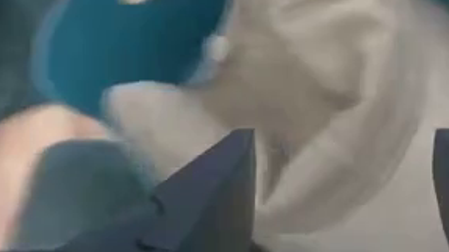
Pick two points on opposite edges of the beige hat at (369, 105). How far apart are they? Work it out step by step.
Physical size ≈ 13.9 cm
Edges: (267, 249), (441, 6)
Size in the image = √((441 − 267)² + (249 − 6)²) = 299 px
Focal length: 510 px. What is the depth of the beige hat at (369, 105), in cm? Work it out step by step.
Distance = focal length × physical size ÷ size in the image = 510 × 13.9 ÷ 299 = 23.7 cm
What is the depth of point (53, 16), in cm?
28.8
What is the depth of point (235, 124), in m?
0.27
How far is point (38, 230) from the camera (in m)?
0.34
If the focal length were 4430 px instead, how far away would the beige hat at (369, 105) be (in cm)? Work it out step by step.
Distance = focal length × physical size ÷ size in the image = 4430 × 13.9 ÷ 299 = 205.9 cm
